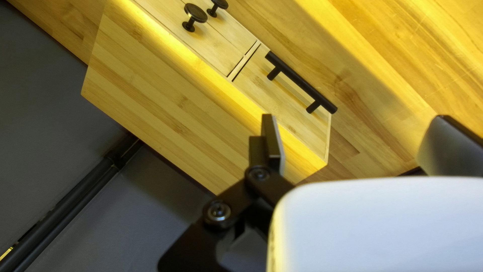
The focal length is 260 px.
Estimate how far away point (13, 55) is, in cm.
57.4
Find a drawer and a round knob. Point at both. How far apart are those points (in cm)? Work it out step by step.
Drawer: pixel (277, 95), depth ≈ 35.5 cm
Round knob: pixel (195, 12), depth ≈ 31.7 cm
Offset across the image ≈ 14.0 cm
Depth offset = 35.5 - 31.7 = 3.8 cm
Total distance = √(offset across the image² + depth offset²) = √(14.0² + 3.8²) = 14.5 cm
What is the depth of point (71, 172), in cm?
52.6
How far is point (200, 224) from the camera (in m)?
0.09
